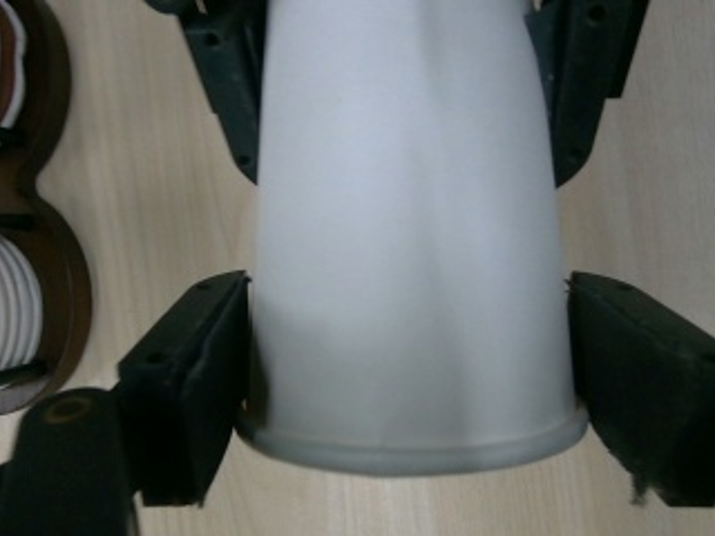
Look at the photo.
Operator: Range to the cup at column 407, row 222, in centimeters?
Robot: ~6.9 cm
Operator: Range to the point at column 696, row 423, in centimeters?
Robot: ~6.0 cm
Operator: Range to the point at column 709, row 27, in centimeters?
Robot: ~15.2 cm
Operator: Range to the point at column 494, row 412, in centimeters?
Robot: ~6.8 cm
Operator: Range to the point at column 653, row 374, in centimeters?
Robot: ~6.5 cm
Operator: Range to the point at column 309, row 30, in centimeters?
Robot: ~7.4 cm
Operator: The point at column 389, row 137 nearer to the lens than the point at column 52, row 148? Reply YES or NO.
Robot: YES
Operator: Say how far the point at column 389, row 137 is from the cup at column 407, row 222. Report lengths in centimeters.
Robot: ~1.3 cm
